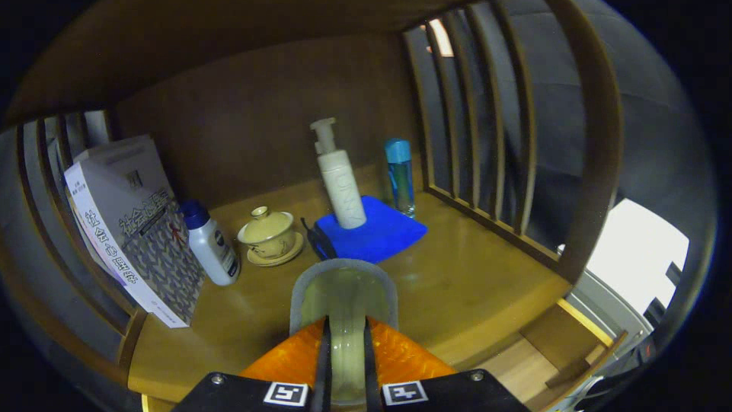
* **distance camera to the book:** 181 millimetres.
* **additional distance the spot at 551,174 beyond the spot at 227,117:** 408 millimetres.
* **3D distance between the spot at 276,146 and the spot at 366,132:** 150 millimetres.
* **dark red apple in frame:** N.
